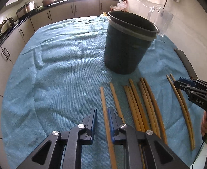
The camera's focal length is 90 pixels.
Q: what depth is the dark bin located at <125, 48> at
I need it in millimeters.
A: Approx. 111 mm.
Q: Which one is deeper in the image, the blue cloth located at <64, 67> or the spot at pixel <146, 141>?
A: The blue cloth located at <64, 67>.
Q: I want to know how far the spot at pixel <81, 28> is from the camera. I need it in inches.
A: Approx. 9.8 in.
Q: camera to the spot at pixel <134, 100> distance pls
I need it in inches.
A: Approx. 5.4 in.
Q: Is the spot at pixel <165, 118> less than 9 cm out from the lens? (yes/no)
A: No.
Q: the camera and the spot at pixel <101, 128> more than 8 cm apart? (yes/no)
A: Yes.
